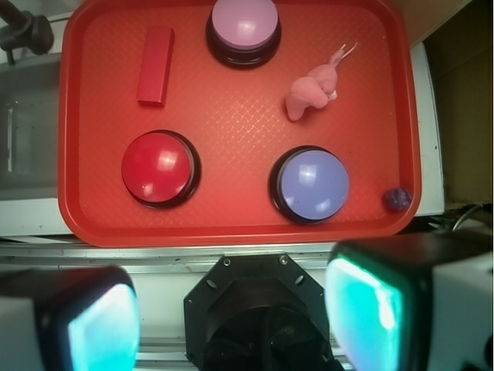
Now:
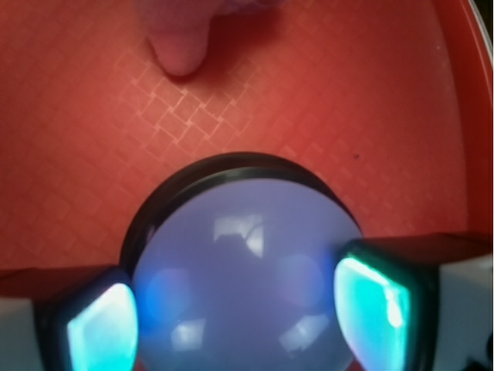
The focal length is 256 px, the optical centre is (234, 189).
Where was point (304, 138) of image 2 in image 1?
[331, 144]
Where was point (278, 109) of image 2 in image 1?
[323, 133]
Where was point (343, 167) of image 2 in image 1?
[345, 155]
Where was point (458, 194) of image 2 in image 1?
[394, 172]
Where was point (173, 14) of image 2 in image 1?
[298, 106]
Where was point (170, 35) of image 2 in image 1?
[295, 110]
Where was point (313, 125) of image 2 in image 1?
[335, 140]
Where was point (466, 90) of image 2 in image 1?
[401, 131]
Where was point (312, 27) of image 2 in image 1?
[338, 106]
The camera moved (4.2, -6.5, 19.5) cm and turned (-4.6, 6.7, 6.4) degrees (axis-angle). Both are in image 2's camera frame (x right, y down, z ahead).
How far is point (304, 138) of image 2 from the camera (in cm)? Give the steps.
Match in image 1: (331, 144)
Lens distortion: small
With the camera's turn undone = (331, 144) rotated by (4.6, -6.7, -6.4) degrees = (293, 116)
Parallax in y = 116 - 138 = -22 px
Pixels from centre = 116 - 189 = -73 px
Depth = (focal length · move down - pixels from centre · move ahead) / parallax = (256 · (-6.5) - (-73) · 19.5) / (-22) = (-1664 - (-1423.5)) / (-22) = -240.5 / (-22) = 10.9 cm
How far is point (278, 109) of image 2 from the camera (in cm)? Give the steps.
Match in image 1: (323, 133)
Lens distortion: small
With the camera's turn undone = (323, 133) rotated by (4.6, -6.7, -6.4) degrees = (284, 105)
Parallax in x = 284 - 278 = 6 px, too small to triangulate
Estimated depth ≈ 9.8 cm
